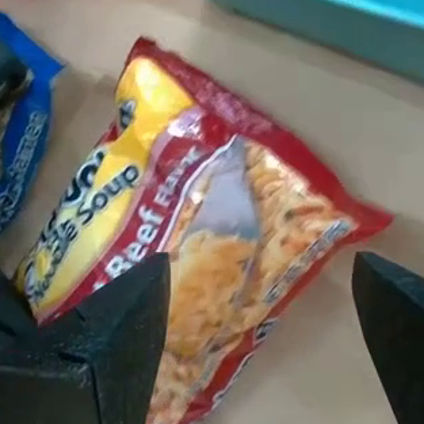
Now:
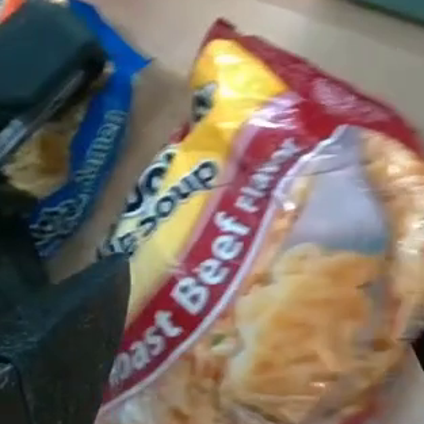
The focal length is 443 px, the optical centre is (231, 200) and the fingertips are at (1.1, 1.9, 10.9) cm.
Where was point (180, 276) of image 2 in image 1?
[112, 255]
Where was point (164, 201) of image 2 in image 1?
[99, 196]
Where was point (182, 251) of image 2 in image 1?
[114, 236]
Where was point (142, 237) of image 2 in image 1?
[82, 225]
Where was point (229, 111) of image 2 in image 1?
[148, 124]
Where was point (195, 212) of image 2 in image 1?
[124, 206]
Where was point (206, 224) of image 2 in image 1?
[132, 215]
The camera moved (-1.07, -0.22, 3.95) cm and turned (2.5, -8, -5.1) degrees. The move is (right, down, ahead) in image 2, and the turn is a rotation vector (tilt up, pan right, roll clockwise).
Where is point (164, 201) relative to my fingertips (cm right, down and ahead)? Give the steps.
Same point in image 1: (99, 196)
Lens distortion: too large to triangulate
Depth by eye ≈ 11.9 cm
Right of the camera = (x - centre x) * depth / focal length = (164 - 231) * 11.9 / 443 = -1.8 cm
Down from the camera = (y - centre y) * depth / focal length = (201 - 200) * 11.9 / 443 = 0.0 cm
From the fingertips = (right, down, depth) - fingertips = (-1.8, 0.0, 11.9) - (1.1, 1.9, 10.9) = (-2.9, -1.9, 1.0) cm
Is that point where the fingertips would close? no
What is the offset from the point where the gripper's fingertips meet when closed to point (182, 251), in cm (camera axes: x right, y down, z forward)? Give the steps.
Same point in image 1: (114, 236)
Lens distortion: small
Without the rotation = (114, 236) rotated by (-2.5, 8, 5.1) degrees = (174, 247)
Shift in x = 174 - 182 = -8 px, too small to triangulate
Depth by eye ≈ 11.0 cm
Right of the camera = (x - centre x) * depth / focal length = (182 - 231) * 11.0 / 443 = -1.2 cm
Down from the camera = (y - centre y) * depth / focal length = (251 - 200) * 11.0 / 443 = 1.3 cm
From the fingertips = (right, down, depth) - fingertips = (-1.2, 1.3, 11.0) - (1.1, 1.9, 10.9) = (-2.3, -0.6, 0.1) cm
Is that point where the fingertips would close? maybe
